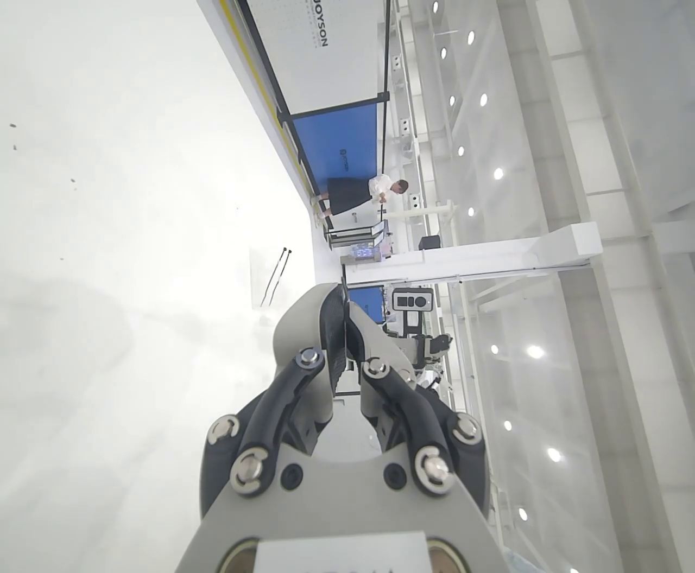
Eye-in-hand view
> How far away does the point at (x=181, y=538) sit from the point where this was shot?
20.1 centimetres
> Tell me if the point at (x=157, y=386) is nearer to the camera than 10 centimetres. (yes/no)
no
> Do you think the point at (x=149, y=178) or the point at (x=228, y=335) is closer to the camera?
the point at (x=149, y=178)
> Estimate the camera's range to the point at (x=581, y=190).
209.8 centimetres
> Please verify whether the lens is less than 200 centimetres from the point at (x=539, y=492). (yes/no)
no
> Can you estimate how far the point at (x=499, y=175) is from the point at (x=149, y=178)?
393.5 centimetres
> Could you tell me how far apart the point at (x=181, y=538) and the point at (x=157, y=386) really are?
13.4 centimetres
